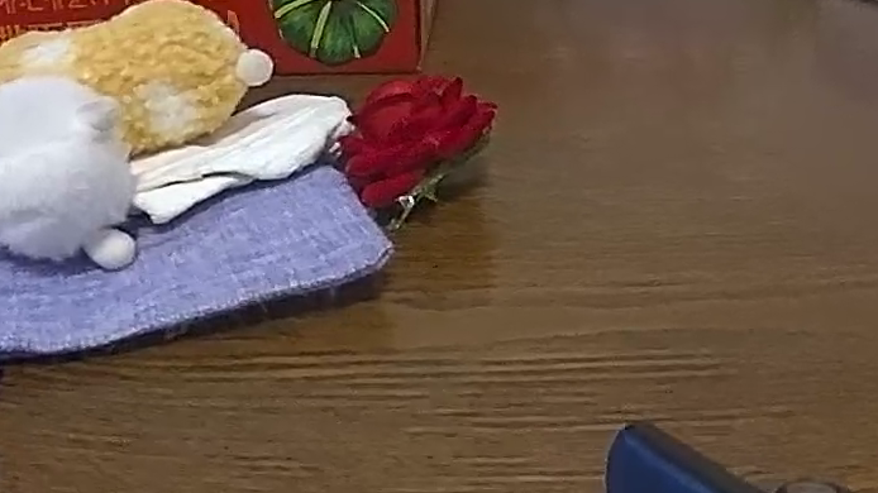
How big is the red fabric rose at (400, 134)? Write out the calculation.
Real size ≈ 5.0 cm
Endpoints: (345, 174), (466, 89)
Apparent size = √((466 − 345)² + (174 − 89)²) = 148 px
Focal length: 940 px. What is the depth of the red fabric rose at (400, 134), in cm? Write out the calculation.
Depth = focal length × real size ÷ apparent size = 940 × 5.0 ÷ 148 = 31.8 cm
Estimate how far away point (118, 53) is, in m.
0.325
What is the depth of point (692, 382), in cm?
22.2
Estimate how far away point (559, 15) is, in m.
0.499
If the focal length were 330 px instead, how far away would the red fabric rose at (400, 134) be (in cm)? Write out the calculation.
Depth = focal length × real size ÷ apparent size = 330 × 5.0 ÷ 148 = 11.1 cm
